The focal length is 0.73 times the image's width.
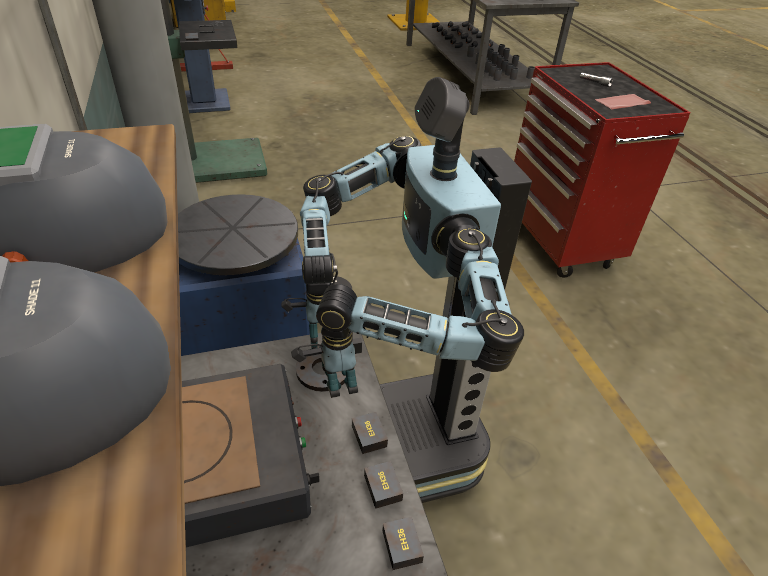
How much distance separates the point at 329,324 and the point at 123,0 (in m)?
1.92

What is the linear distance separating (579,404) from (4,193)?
7.741 ft

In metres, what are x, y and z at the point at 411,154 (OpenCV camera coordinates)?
(0.072, -0.351, 1.483)

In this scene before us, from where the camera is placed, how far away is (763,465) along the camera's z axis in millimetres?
2325

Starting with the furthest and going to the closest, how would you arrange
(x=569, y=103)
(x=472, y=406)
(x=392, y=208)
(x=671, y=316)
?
(x=392, y=208), (x=671, y=316), (x=569, y=103), (x=472, y=406)

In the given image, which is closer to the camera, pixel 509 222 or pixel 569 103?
pixel 509 222

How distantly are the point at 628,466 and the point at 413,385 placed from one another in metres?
0.94

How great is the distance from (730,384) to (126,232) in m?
2.79

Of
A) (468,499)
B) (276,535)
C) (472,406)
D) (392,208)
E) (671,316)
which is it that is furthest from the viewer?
(392,208)

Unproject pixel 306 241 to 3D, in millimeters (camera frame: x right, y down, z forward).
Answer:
(-186, -111, 1351)

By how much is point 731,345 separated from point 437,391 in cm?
174.3

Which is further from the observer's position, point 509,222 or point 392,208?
point 392,208

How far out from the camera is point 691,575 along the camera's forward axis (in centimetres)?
197.0

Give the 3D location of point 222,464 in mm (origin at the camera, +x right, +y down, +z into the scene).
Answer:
(-316, 346, 1104)

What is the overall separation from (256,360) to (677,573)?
65.43 inches

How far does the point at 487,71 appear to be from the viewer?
5.01m

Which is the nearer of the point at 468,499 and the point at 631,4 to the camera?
the point at 468,499

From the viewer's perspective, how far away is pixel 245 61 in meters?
5.57

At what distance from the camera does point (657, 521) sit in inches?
83.32

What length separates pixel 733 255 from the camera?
3452 mm

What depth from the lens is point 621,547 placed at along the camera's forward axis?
6.673ft

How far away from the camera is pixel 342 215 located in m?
3.58

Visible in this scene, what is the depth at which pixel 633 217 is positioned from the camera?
9.778 feet
